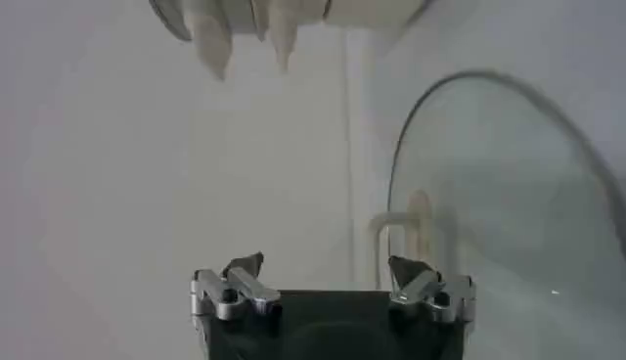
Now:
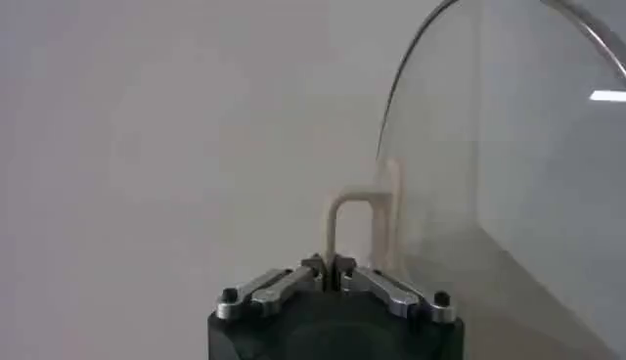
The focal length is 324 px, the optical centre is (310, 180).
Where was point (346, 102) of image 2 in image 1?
[231, 186]
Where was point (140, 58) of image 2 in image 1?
[25, 131]
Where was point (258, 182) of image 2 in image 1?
[139, 260]
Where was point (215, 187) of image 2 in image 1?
[92, 264]
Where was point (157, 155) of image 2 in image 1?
[29, 228]
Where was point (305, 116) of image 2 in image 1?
[192, 197]
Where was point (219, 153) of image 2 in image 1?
[100, 228]
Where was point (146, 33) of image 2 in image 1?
[36, 109]
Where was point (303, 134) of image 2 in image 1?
[189, 214]
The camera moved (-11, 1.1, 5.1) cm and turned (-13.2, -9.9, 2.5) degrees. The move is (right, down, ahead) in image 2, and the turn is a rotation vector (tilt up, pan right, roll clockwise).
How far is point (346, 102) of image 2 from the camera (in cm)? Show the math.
Same point in image 1: (231, 186)
Lens distortion: small
Corrected for the turn = (231, 186) rotated by (13.2, 9.9, -2.5) degrees = (286, 113)
Parallax in x = 286 - 346 = -60 px
Pixels from centre = 286 - 310 = -24 px
Depth = (focal length * move right - pixels from centre * move ahead) / parallax = (324 * (-11) - (-24) * 5.1) / (-60) = (-3564 - (-122.4)) / (-60) = -3441.6 / (-60) = 57.4 cm
